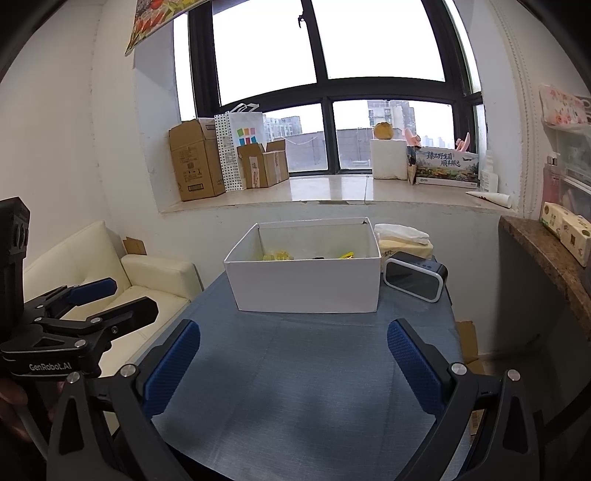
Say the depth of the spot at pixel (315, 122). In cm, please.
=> I'd say 106.5 cm.
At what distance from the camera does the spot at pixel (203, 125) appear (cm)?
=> Close to 85.4 cm.
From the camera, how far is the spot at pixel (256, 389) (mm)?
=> Depth: 293 mm.
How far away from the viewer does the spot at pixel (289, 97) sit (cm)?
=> About 101.3 cm.
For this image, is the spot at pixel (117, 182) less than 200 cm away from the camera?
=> Yes
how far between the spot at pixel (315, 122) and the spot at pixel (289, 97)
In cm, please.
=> 20.5 cm
